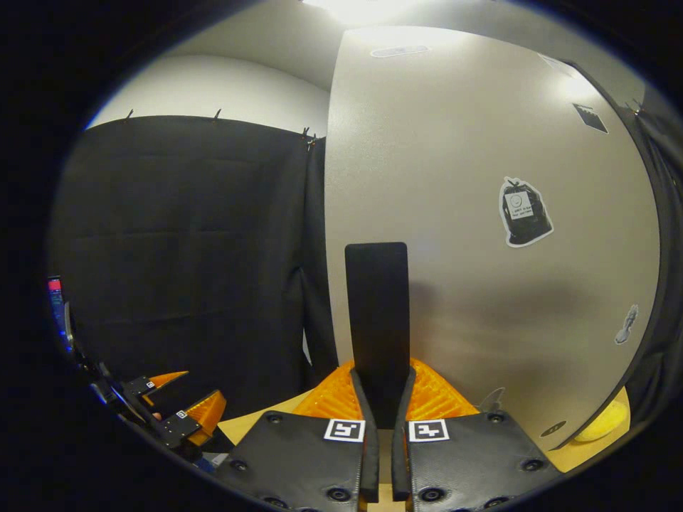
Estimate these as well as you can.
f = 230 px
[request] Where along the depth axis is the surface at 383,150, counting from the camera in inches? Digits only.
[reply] 5.9
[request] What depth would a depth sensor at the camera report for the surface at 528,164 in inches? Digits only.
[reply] 3.6
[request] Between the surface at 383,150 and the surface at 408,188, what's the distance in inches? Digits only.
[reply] 1.6
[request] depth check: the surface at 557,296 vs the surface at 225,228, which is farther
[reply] surface at 225,228
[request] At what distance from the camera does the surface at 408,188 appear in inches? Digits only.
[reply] 5.5
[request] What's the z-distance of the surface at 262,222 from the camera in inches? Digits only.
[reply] 32.2
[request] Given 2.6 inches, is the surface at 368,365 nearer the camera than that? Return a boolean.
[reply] False
